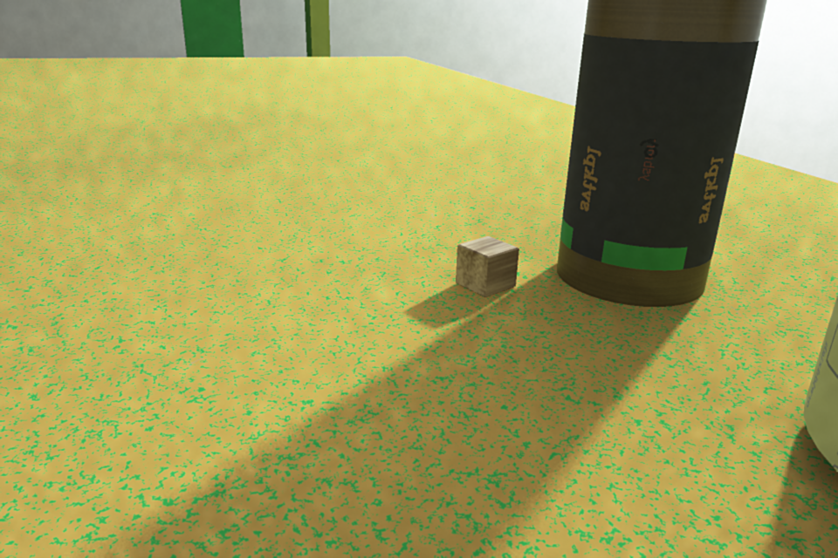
Point [343, 125] vs the cube at [486, 266]: is the first one nearer the camera? Yes or no? No
distance camera point [682, 55]
Tell me briefly. It's roughly 21.0 centimetres from the lens.
Is the camera more than 70 centimetres away from point [457, 233]? Yes or no? No
Depth check: is point [633, 155] in front of point [78, 395] from the camera's point of view? Yes or no? No
